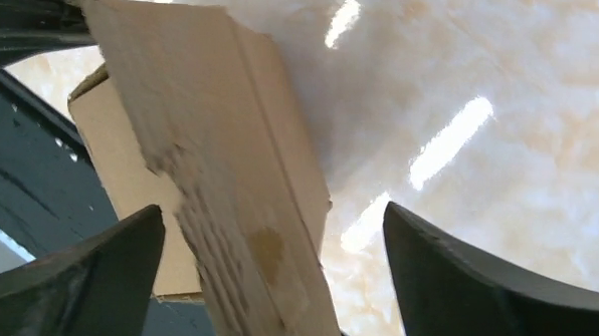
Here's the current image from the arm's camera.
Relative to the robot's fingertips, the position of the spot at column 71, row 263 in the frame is lower.
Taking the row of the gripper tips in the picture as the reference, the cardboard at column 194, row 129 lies above it.
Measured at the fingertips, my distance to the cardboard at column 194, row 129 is 0.05 m.
